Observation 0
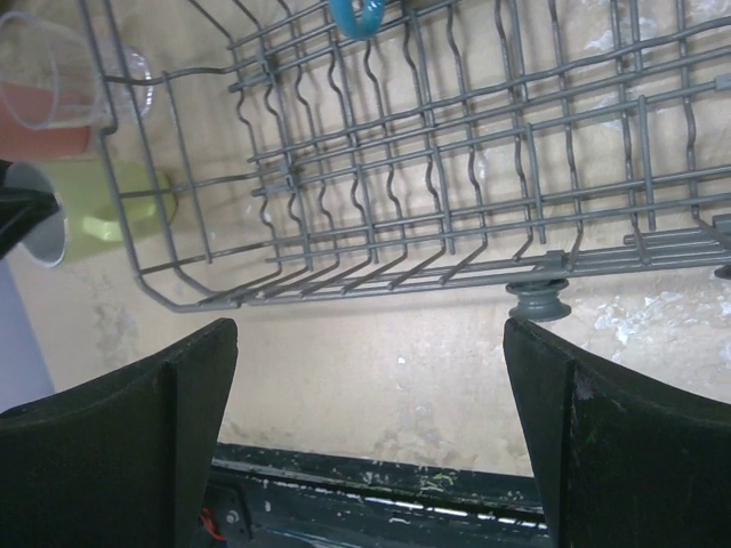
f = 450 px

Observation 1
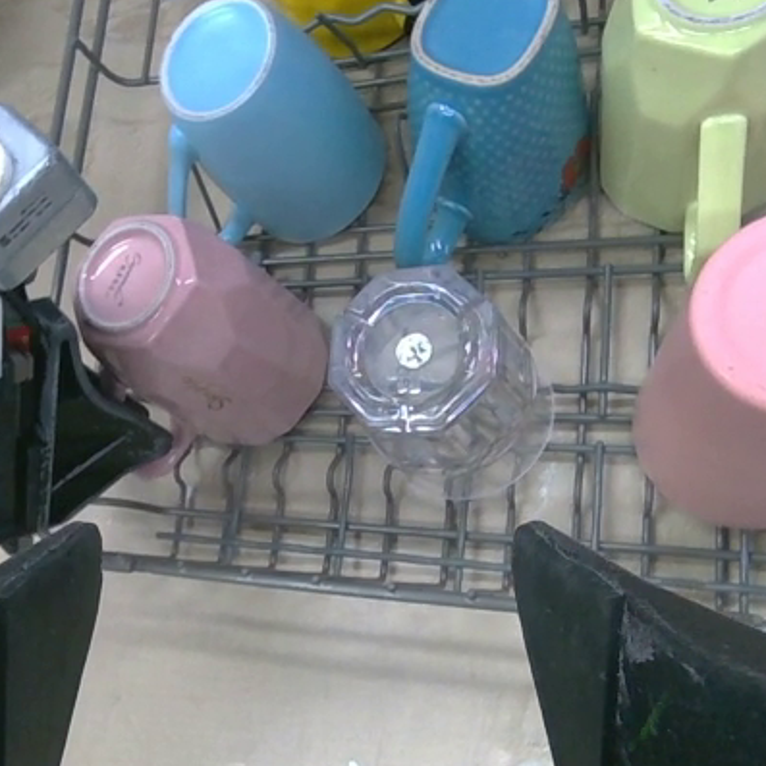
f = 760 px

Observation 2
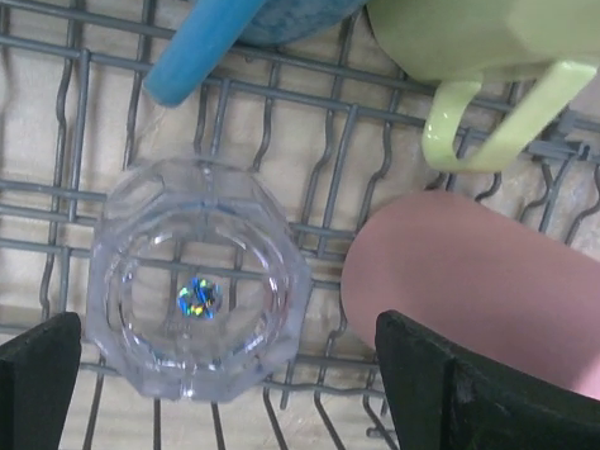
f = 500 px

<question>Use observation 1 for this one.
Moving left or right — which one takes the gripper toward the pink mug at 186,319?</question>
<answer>Left</answer>
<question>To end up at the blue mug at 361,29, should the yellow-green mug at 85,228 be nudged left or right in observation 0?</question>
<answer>Right</answer>
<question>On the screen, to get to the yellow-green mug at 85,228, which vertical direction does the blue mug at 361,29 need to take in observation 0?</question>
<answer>Down</answer>
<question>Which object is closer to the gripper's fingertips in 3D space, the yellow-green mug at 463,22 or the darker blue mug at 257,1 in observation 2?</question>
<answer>The darker blue mug</answer>
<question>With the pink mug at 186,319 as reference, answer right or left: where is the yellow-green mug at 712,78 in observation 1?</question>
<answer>Right</answer>
